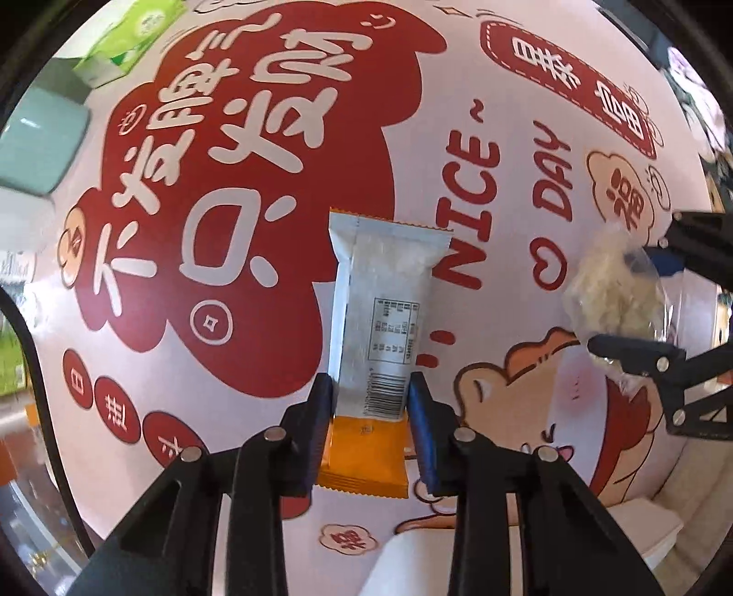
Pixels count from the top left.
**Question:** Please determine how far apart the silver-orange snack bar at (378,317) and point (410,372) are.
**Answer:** Approx. 0.026 m.

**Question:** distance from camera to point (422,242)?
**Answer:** Approx. 0.110 m.

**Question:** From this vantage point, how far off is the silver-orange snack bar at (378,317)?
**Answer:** Approx. 0.108 m.

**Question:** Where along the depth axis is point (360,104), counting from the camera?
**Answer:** Approx. 0.134 m.

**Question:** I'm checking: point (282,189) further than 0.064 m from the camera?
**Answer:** Yes.

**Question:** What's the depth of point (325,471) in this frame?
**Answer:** Approx. 0.106 m.

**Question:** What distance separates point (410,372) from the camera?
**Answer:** Approx. 0.111 m.

